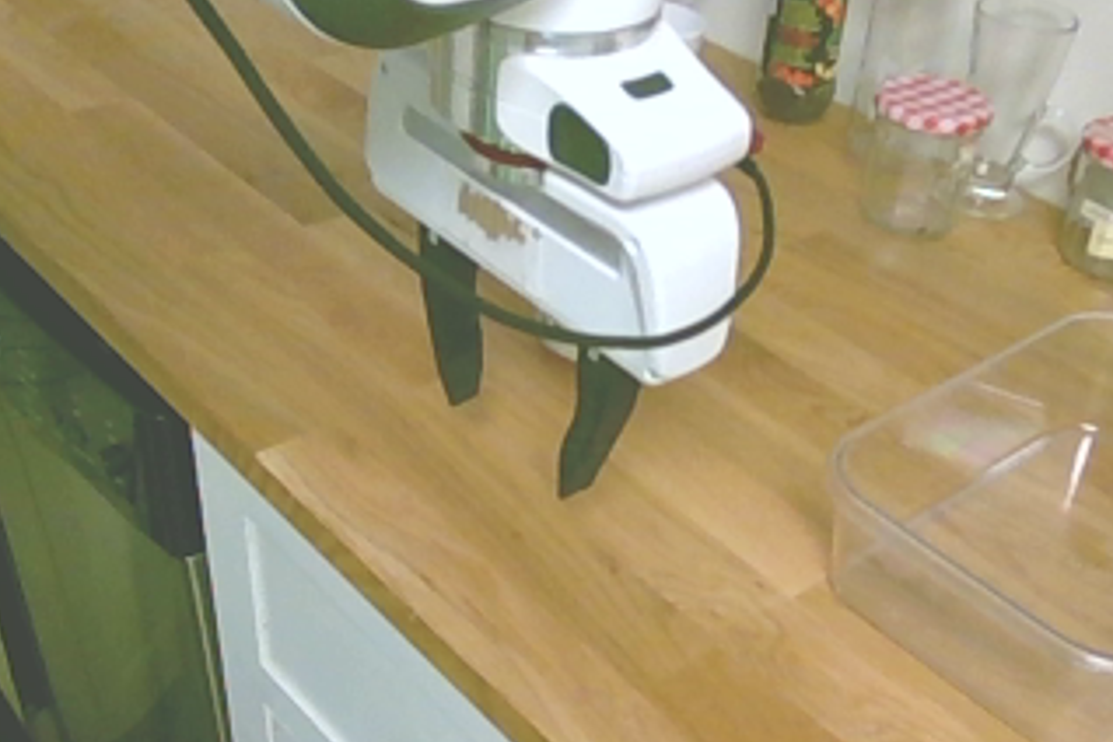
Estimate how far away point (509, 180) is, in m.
0.558
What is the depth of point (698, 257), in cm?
50.9
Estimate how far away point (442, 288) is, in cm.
63.4
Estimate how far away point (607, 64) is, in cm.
49.9
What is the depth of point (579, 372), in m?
0.580
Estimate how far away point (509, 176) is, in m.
0.557
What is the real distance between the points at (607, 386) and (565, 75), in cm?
13.8
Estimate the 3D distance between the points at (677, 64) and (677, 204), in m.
0.057
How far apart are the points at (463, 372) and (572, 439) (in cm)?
8.7
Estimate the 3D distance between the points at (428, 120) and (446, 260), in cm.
6.7
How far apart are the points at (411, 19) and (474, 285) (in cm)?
22.7
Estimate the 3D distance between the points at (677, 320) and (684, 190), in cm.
4.8
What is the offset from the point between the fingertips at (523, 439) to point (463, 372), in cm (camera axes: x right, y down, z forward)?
-2.9, -3.2, 0.7
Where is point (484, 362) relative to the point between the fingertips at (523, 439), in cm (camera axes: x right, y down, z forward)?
-2.0, -3.8, 1.4
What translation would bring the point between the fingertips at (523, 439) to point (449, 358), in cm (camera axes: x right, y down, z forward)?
-3.5, -3.8, -0.2
